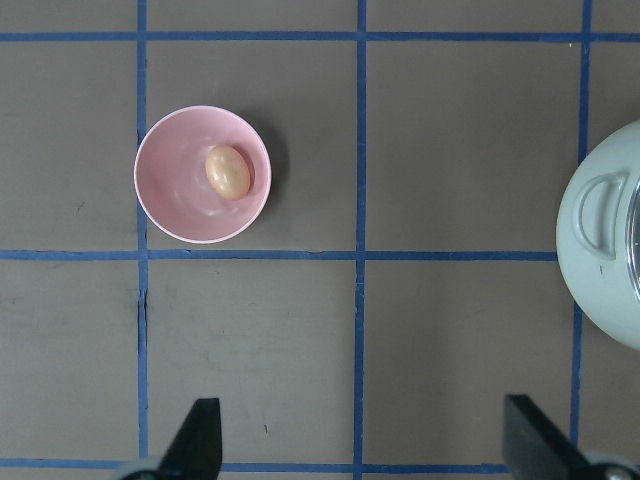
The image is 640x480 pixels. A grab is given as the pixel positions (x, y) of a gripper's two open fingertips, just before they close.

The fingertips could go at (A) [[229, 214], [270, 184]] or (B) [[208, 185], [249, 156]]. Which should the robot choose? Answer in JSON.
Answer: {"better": "B", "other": "slips"}

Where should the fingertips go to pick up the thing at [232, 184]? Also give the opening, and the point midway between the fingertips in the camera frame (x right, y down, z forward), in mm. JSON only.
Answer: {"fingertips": [[221, 142], [240, 208]], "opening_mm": 73, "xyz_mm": [-100, -68, 496]}

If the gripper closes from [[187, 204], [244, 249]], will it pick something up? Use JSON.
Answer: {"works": false, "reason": "slips"}

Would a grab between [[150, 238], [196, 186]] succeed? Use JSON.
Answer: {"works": true}

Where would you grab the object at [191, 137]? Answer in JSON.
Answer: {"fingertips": [[184, 247], [202, 199]]}

